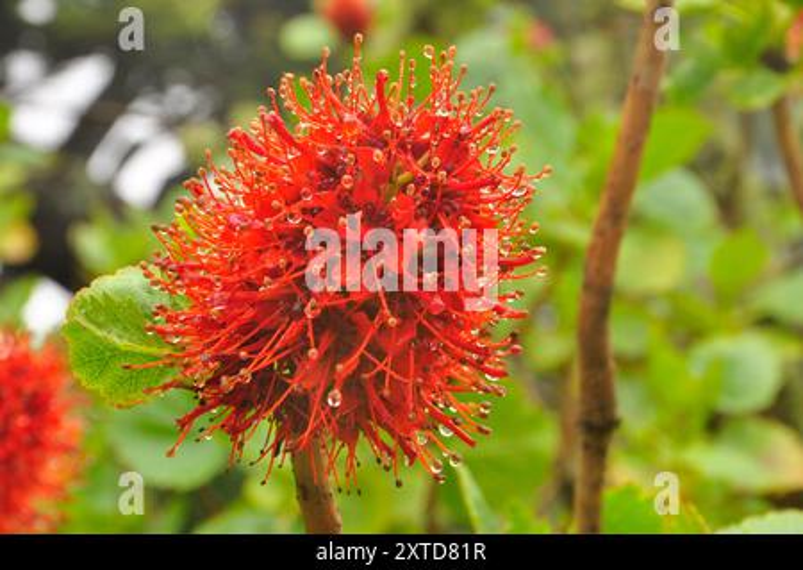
1. Quick check: width of the brown branch located at (314,492)? A rough figure will do. Write numbers in words.
seven millimetres
2. Looking at the bottlebrush-shaped flower cluster located at (361,331), how wide is it? A rough figure will do. Write numbers in words.
seventy-six millimetres
3. How wide do my fingers need to spread to hold the small green leaflet located at (116,336)? A rough figure will do. Write numbers in words.
twenty-seven millimetres
4. Find the depth of the brown branch located at (314,492). A rough figure will do. Write numbers in words.
three hundred thirty-five millimetres
